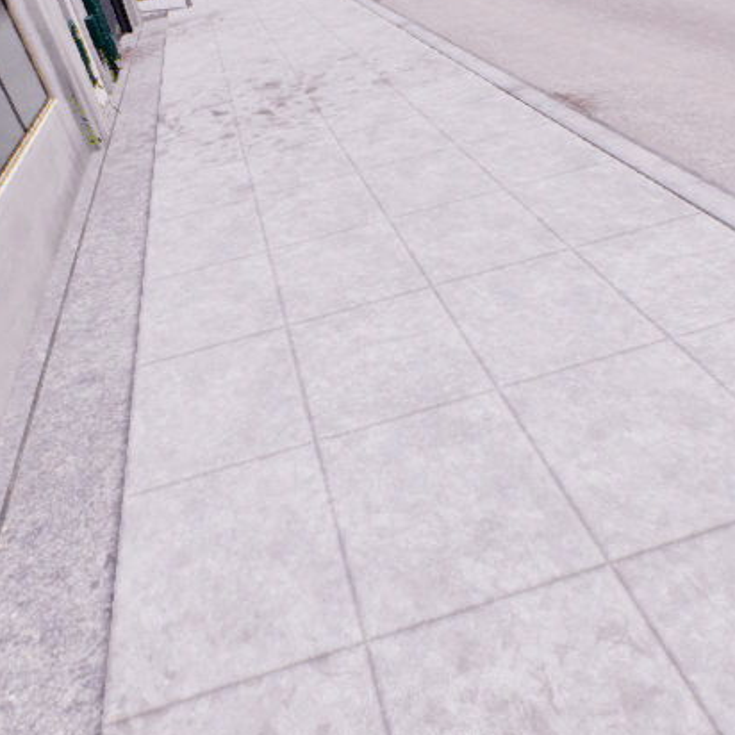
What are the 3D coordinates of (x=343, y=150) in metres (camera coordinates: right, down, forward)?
(-0.32, -2.80, 7.03)

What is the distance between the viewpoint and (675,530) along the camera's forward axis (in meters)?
3.08

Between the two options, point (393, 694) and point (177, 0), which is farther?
point (177, 0)

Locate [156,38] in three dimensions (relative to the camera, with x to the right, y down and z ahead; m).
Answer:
(-5.97, -9.30, 14.81)

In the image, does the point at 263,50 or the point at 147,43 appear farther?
the point at 147,43

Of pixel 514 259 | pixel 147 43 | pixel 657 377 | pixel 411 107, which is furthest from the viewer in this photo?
pixel 147 43

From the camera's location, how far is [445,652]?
111 inches

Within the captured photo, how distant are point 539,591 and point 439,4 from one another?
14469 mm

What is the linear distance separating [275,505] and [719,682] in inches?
87.4

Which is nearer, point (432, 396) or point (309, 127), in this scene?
point (432, 396)

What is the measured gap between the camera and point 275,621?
2.99 m

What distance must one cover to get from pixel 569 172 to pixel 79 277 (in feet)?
17.4

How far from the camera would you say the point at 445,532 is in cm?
322

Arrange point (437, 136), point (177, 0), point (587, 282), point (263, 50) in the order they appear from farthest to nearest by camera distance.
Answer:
point (177, 0) → point (263, 50) → point (437, 136) → point (587, 282)

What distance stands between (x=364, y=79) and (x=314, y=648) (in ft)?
28.5

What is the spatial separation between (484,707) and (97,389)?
357cm

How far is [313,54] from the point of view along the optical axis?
1063cm

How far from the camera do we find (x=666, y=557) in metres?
2.99

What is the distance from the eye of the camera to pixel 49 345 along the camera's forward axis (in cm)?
503

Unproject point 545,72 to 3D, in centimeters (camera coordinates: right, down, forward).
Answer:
(283, -475, 880)

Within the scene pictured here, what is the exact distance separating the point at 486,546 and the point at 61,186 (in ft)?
21.9

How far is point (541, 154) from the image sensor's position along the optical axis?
6.21m

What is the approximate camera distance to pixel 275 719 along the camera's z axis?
2.70 meters
